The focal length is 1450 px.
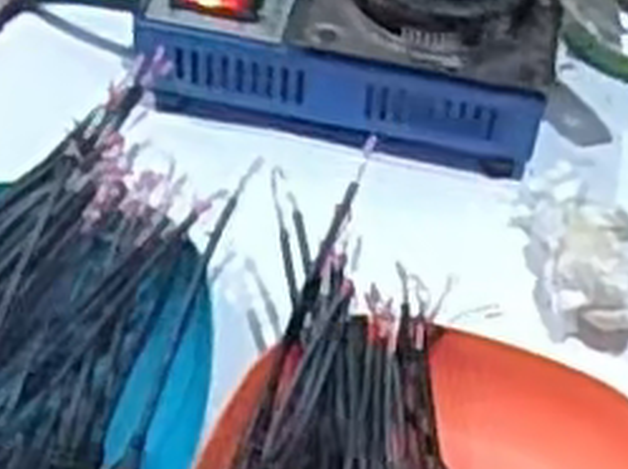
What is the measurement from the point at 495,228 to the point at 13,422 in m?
0.189

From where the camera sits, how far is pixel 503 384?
1.491 feet

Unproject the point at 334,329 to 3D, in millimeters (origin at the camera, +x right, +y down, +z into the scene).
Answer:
(6, 29, 439)

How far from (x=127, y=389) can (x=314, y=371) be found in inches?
2.34

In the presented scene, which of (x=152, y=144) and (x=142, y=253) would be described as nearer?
(x=142, y=253)

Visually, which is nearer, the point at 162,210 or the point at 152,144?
the point at 162,210

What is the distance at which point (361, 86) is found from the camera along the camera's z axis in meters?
0.531

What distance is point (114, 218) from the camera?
47.0cm

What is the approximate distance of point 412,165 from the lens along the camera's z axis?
540 mm

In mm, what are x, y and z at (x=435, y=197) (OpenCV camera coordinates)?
(44, -13, 533)

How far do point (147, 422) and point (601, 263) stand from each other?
0.521 ft

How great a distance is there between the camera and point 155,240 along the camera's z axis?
468 millimetres

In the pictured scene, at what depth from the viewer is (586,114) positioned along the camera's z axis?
56.2 centimetres

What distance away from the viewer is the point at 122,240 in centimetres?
46.7

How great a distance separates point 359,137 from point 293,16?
0.050 m

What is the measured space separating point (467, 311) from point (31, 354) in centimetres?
15.0

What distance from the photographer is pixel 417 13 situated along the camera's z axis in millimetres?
525

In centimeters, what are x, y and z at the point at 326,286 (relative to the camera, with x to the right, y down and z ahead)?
(0.4, 1.6, 44.8)

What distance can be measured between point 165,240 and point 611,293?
14.6 centimetres

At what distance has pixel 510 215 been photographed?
527 mm
